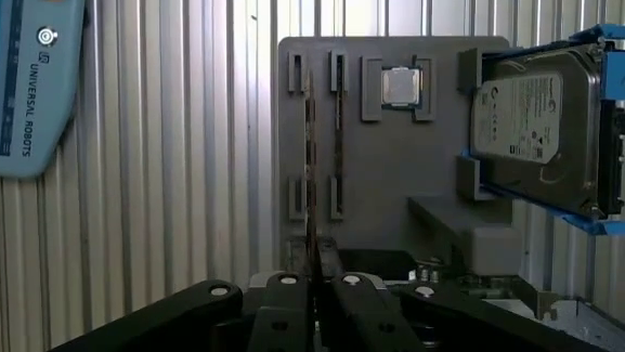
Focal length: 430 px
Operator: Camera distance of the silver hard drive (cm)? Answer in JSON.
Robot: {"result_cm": 28.3}
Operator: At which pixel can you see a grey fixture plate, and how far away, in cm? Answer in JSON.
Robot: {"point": [408, 161], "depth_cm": 38.6}
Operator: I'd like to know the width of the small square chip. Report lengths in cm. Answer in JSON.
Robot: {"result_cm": 3.2}
